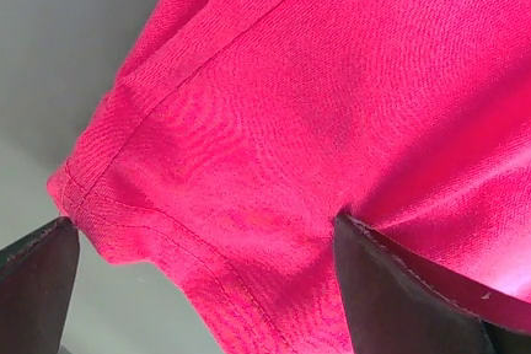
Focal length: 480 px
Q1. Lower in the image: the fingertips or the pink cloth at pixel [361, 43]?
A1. the fingertips

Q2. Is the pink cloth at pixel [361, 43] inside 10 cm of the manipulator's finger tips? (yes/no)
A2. yes

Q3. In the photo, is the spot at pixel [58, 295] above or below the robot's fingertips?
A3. below

